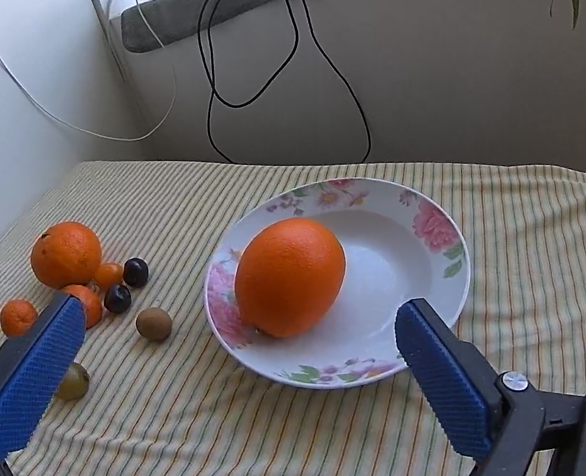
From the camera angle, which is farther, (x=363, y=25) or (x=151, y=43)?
(x=151, y=43)

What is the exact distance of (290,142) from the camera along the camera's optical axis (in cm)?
59.7

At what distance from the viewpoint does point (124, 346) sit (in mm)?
260

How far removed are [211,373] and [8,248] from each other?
359mm

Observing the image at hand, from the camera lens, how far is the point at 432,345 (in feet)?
0.289

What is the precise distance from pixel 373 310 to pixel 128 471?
0.619 ft

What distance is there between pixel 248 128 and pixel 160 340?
425 mm

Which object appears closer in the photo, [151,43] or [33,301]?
[33,301]

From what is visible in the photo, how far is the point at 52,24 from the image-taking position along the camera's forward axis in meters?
0.439

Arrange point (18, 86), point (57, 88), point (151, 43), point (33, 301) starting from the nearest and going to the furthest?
point (33, 301), point (18, 86), point (57, 88), point (151, 43)

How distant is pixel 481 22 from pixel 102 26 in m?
0.619

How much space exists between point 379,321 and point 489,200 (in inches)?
6.05

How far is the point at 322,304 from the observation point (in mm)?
218

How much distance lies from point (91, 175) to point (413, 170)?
42.9cm

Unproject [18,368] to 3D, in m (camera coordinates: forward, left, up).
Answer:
(0.063, 0.058, -0.031)

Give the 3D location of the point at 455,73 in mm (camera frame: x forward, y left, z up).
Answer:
(439, -227, 212)

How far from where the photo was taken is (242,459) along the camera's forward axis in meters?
0.188

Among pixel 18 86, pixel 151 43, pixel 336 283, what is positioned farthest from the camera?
pixel 151 43

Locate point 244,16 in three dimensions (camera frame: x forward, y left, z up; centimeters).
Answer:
(46.0, 6.1, 31.0)

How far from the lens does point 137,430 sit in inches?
8.13

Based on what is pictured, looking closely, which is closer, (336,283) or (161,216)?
(336,283)

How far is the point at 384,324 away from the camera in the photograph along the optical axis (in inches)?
9.24

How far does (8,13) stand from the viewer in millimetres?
358
